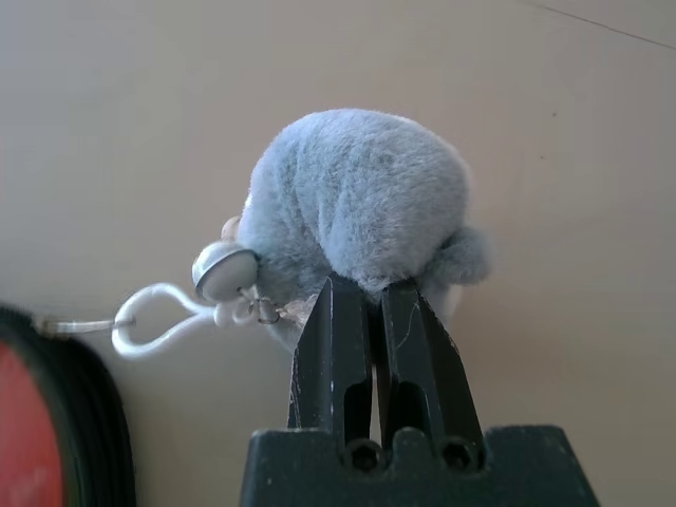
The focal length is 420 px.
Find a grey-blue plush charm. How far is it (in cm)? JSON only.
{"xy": [360, 192], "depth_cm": 10.2}
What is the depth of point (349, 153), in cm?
10.3
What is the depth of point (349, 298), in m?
0.097
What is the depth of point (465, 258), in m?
0.108
